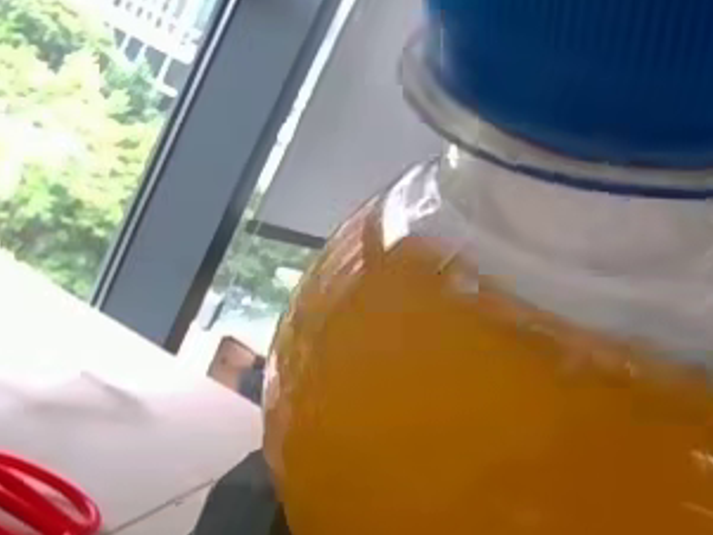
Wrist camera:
[request] Please report the distance between the lens and the spot at pixel column 131, row 450. Measure in centimeters. Leave out the unit.
[reply] 62.2
[request] Please report the distance between the lens and the spot at pixel column 463, row 98. Measure in centimeters. Leave out the unit.
[reply] 6.3
[request] Please report the distance between the lens and the spot at pixel column 591, row 98. Measure in centimeters. Leave out the unit.
[reply] 5.9
[request] Please report the distance between the lens and the spot at pixel column 304, row 514. Measure in centimeters. Leave out the unit.
[reply] 7.0
